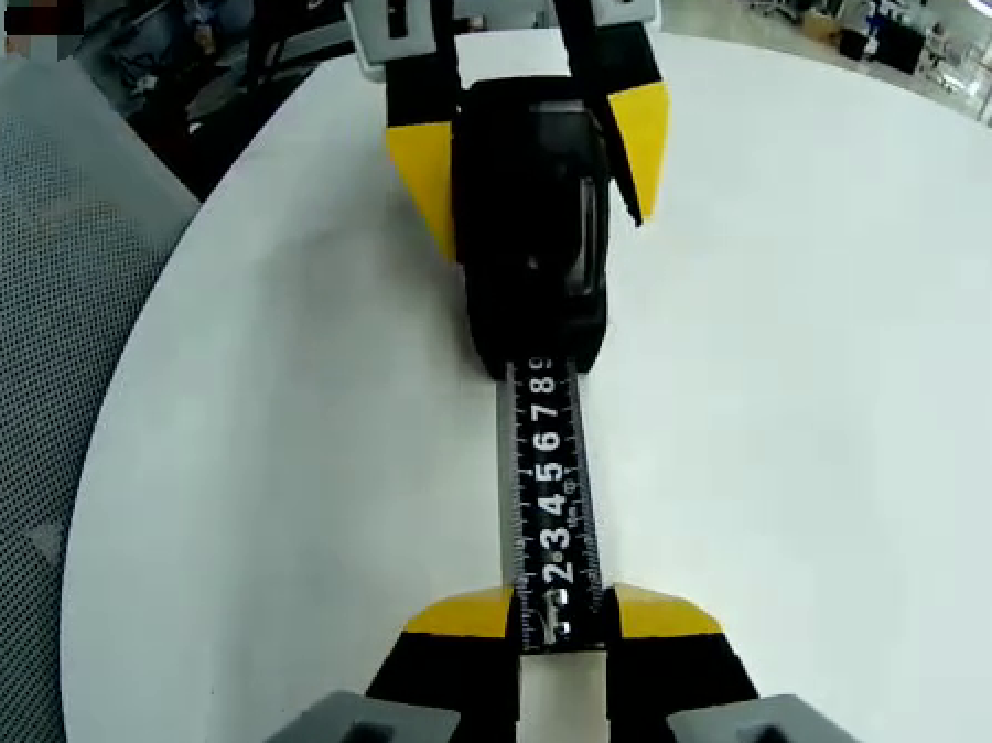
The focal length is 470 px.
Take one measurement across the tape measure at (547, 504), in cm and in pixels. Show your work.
Physical size: about 2.3 cm
Opposite edges: (512, 509), (591, 500)
Apparent size = sqrt((591 - 512)^2 + (509 - 500)^2) = 80 px
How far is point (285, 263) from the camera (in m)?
0.205
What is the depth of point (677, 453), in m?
0.152
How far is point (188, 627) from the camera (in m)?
0.111
